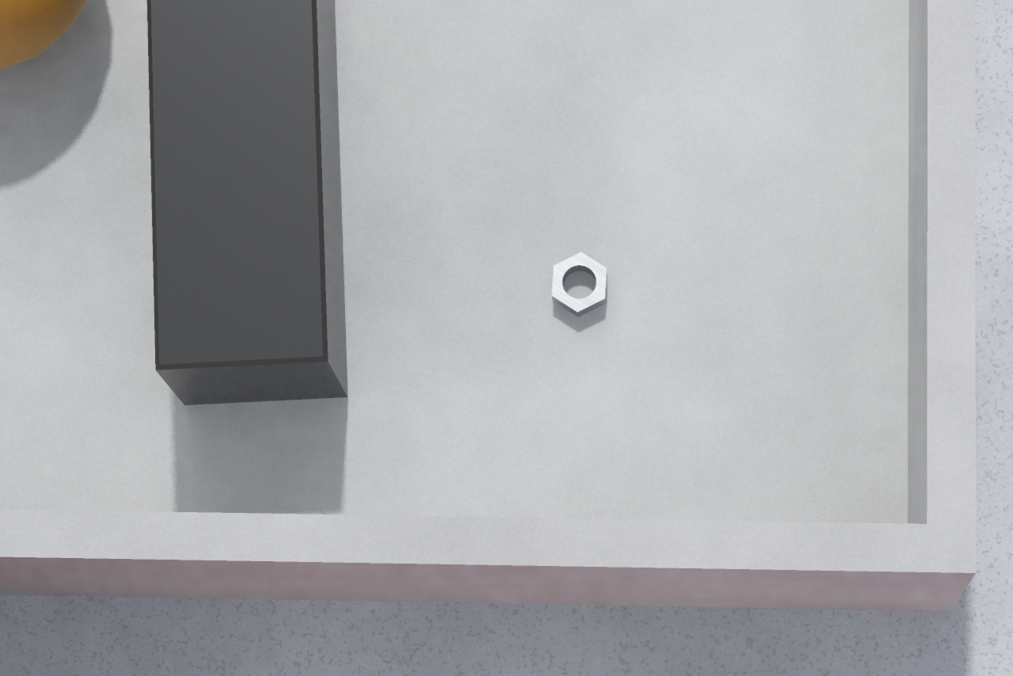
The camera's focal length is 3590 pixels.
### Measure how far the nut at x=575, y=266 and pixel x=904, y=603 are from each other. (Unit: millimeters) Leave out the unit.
113

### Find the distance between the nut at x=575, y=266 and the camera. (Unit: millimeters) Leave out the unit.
866

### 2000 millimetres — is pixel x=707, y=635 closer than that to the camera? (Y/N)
Y

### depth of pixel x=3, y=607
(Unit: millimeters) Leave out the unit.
867

